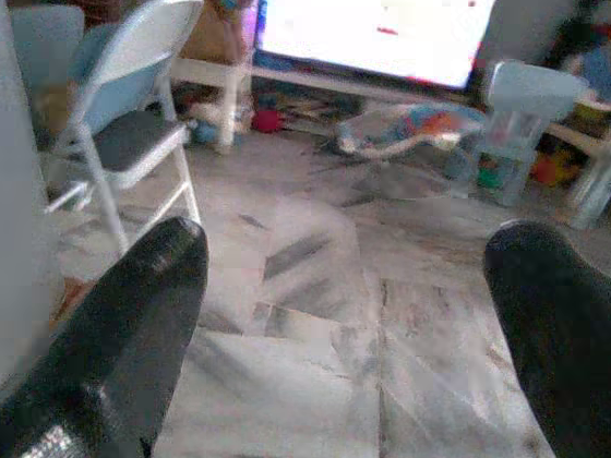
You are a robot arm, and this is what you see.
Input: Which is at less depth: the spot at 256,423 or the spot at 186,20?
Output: spot at 256,423
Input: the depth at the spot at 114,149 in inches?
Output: 41.3
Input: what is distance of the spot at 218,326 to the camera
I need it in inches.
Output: 45.9
